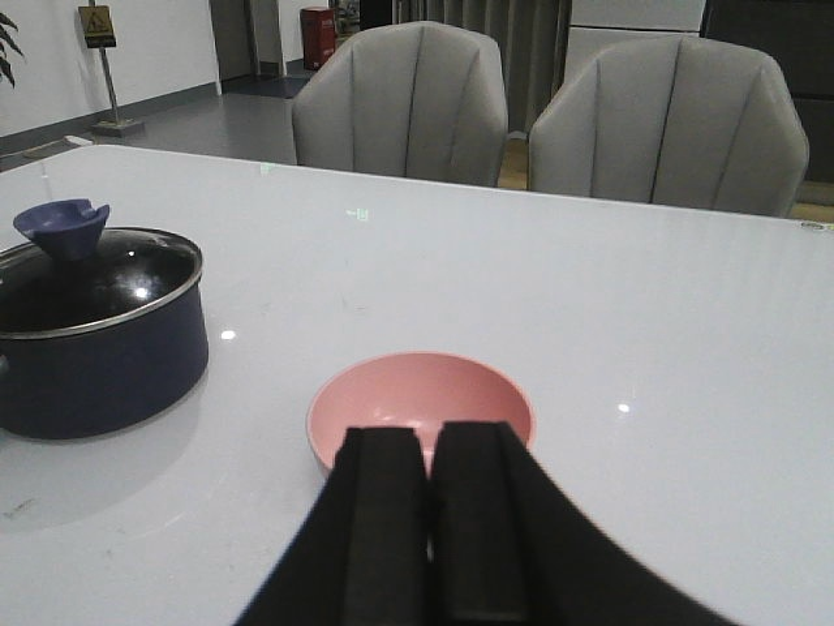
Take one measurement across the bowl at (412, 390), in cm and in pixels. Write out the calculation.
Actual span ≈ 13.5 cm
Edges: (307, 412), (530, 409)
Apparent span = √((530 - 307)² + (412 - 409)²) = 223 px
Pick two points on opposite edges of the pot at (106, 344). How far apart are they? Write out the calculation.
Actual span ≈ 15.7 cm
Edges: (104, 206), (104, 432)
Apparent span = 432 - 206 = 226 px
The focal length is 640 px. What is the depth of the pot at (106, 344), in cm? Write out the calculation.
Distance from the camera = focal length × actual span / apparent span = 640 × 15.7 / 226 = 44.5 cm
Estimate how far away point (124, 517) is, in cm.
38.7
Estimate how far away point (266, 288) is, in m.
0.652
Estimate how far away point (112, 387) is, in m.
0.433
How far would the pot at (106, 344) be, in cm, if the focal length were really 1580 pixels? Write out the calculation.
Distance from the camera = focal length × actual span / apparent span = 1580 × 15.7 / 226 = 109.8 cm
